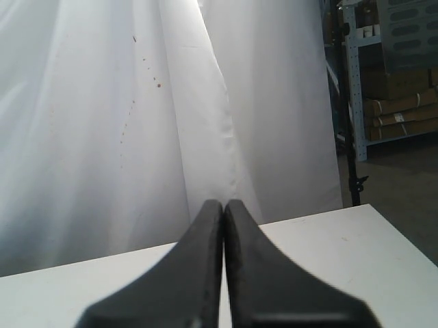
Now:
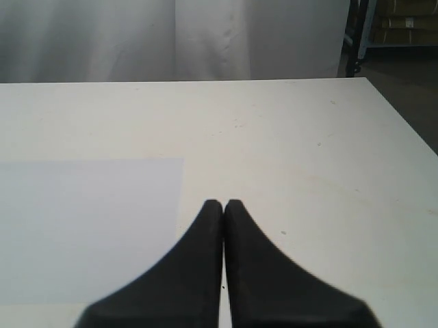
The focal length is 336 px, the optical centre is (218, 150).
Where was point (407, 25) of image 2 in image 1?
[397, 120]
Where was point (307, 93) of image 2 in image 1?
[317, 231]
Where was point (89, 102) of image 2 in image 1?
[114, 279]
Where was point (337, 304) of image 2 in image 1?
on the gripper
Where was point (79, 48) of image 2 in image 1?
[102, 219]
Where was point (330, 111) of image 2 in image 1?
[344, 249]
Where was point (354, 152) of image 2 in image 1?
[378, 298]
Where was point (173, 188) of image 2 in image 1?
out of view
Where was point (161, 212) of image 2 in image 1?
out of view
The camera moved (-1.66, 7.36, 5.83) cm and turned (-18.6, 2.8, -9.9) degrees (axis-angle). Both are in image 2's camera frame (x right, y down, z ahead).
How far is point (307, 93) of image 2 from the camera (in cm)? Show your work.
Same point in image 1: (317, 231)
Lens distortion: small
With the camera's turn undone = (317, 231) rotated by (18.6, -2.8, 9.9) degrees = (291, 134)
Shift in y = 134 - 93 = 41 px
Pixels from centre = 134 - 150 = -16 px
Depth = (focal length * move down - pixels from centre * move ahead) / shift = (336 * 7.36 - (-16) * 5.83) / 41 = (2472.96 - (-93.28)) / 41 = 2566.24 / 41 = 62.6 cm
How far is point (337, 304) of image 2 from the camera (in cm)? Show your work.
Same point in image 1: it moves with the camera, so can't triangulate
Estimated depth ~ 5.6 cm
